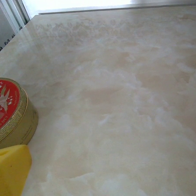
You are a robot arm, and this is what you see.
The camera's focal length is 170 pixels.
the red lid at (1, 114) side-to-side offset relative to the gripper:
4 in to the left.
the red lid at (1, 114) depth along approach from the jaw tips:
3 in.
